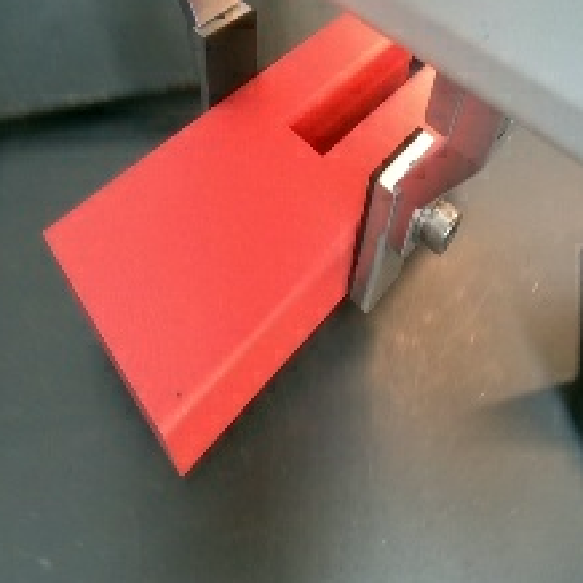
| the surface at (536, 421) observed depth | 5.4 in |
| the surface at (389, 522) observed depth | 4.8 in |
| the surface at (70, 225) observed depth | 4.8 in |
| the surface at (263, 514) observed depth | 4.7 in |
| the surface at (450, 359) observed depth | 5.7 in |
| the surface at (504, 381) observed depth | 5.6 in |
